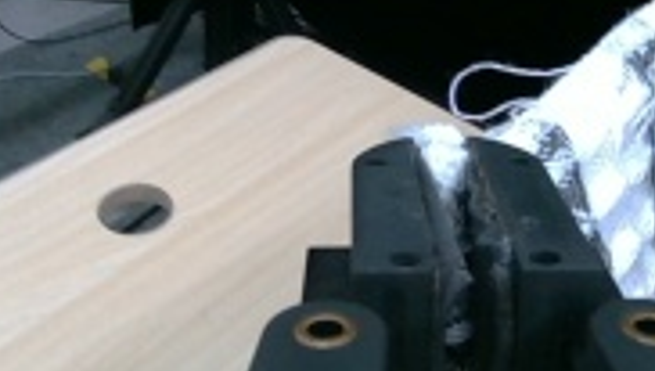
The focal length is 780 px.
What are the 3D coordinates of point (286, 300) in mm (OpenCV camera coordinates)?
(-24, 71, 490)

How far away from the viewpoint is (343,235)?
53.3 cm

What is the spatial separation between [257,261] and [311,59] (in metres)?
0.243

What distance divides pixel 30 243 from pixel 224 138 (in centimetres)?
16.0

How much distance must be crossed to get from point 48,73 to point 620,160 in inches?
66.72

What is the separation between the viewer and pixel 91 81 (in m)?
1.684

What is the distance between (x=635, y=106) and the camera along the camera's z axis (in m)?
0.144

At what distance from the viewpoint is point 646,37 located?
5.87 inches

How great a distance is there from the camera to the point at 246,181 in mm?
567

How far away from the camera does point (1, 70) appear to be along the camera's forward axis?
66.29 inches

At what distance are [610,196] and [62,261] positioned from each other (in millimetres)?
428

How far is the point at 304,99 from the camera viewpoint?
646 mm

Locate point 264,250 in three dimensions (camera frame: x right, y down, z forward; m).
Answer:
(-0.040, 0.042, 0.519)

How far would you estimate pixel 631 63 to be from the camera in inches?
5.81

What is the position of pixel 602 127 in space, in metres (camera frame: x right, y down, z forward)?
(0.049, -0.010, 0.135)

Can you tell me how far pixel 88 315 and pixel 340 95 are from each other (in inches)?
11.12

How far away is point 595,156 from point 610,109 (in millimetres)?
17

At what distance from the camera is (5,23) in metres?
1.813
